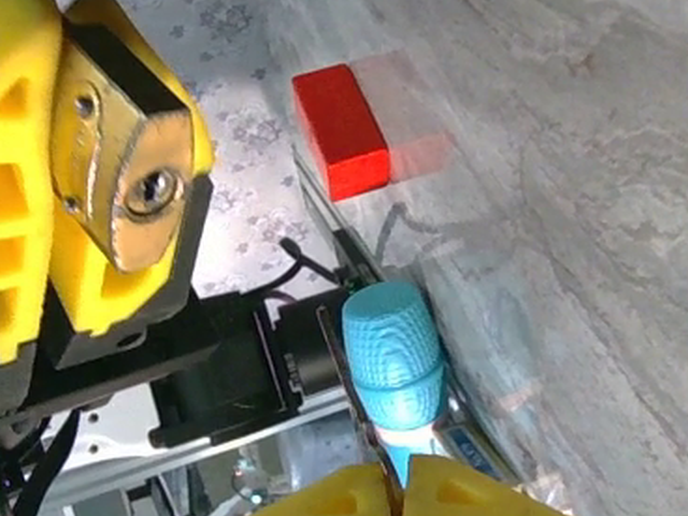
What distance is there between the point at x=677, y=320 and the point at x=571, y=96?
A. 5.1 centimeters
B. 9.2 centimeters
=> A.
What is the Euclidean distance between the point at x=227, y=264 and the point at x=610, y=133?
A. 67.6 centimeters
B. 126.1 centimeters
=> A.
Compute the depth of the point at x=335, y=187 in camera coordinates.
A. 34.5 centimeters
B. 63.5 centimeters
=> A.
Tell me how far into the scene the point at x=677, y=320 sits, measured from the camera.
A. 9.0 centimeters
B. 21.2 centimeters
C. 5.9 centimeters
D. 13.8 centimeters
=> D.
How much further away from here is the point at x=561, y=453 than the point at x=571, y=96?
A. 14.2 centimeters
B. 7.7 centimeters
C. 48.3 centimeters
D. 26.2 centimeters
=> B.
